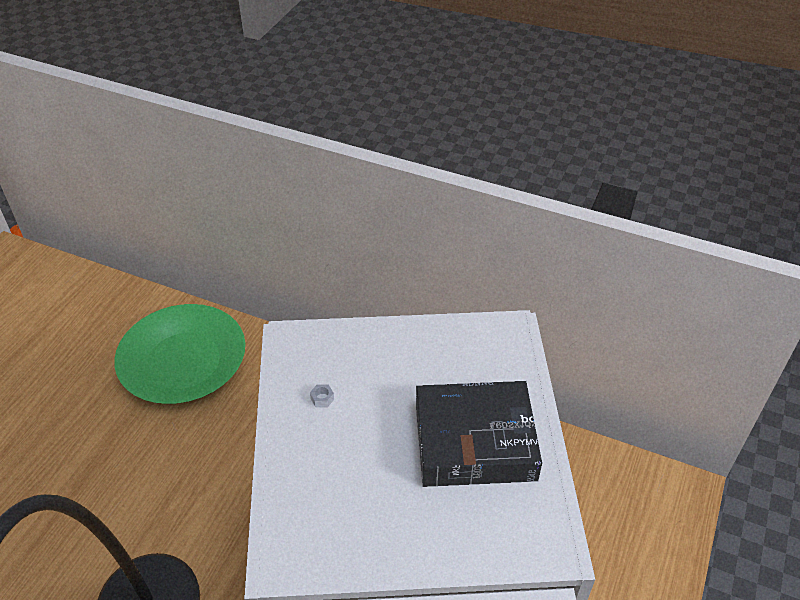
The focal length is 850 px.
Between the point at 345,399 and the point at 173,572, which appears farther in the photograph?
the point at 173,572

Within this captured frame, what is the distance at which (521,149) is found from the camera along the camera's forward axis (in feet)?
10.12

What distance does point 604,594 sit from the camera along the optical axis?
0.97 metres

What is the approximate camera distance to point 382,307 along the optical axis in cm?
119.7

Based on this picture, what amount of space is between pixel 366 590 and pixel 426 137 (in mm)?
2700

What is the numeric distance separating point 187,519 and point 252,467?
102 mm

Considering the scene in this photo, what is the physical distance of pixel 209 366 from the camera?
1194mm

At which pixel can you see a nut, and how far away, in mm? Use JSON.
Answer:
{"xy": [319, 391], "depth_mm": 661}

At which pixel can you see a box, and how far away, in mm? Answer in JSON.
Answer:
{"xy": [477, 434], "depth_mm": 608}

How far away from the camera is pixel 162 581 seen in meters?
0.96

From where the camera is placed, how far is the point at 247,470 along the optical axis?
1.08m

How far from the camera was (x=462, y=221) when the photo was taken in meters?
1.02

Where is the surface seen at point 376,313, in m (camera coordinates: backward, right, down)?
(-1.212, -0.033, 0.019)

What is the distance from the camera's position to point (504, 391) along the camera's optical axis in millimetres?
634

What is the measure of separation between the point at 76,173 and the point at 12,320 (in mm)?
238

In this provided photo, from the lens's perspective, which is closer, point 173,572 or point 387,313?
point 173,572

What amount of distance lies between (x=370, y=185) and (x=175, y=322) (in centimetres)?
39.2

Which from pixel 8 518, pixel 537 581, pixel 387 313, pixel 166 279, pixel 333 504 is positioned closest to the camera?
pixel 537 581

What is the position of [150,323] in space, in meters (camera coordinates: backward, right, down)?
(-1.230, -0.361, 0.034)
